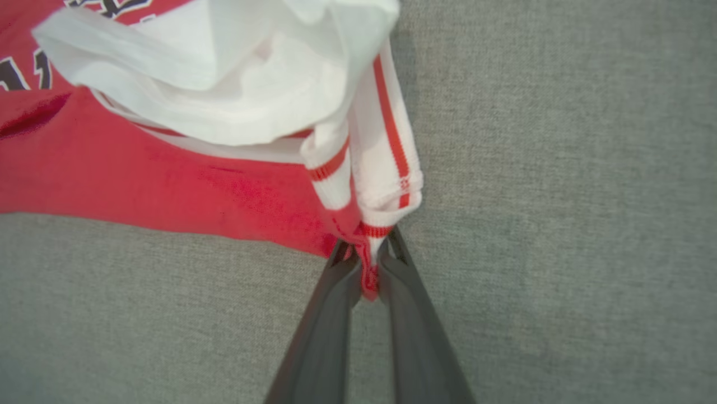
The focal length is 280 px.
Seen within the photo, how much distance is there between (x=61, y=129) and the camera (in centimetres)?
14.0

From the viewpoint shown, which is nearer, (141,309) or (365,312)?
(365,312)

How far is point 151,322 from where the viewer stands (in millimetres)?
135

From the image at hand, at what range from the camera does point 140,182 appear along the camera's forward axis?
13.1 cm

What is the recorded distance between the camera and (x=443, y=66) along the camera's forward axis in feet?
0.370

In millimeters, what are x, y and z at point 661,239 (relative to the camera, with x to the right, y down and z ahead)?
(110, 14, 95)

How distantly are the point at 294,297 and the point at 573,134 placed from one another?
0.129m

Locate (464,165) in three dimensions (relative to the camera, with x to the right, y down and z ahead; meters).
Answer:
(0.042, -0.014, 0.109)

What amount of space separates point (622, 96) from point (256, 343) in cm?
18.0

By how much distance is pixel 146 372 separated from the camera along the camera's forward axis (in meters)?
0.137

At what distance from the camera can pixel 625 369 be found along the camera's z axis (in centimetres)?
9.6

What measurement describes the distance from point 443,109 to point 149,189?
0.140m

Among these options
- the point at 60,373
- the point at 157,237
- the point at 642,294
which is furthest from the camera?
the point at 60,373

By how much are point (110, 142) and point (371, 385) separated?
168mm

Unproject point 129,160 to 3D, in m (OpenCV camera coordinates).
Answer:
(-0.112, -0.020, 0.132)

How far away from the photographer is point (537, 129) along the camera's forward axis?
10.5 centimetres

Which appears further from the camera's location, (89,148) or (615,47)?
(89,148)

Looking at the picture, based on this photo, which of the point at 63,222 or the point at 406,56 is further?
the point at 63,222

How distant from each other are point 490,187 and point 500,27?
6.6 centimetres

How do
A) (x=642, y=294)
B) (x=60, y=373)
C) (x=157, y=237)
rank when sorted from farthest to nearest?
(x=60, y=373) > (x=157, y=237) > (x=642, y=294)

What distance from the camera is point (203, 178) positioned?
121 millimetres

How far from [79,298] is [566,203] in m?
0.240

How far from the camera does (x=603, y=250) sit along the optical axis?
99 millimetres
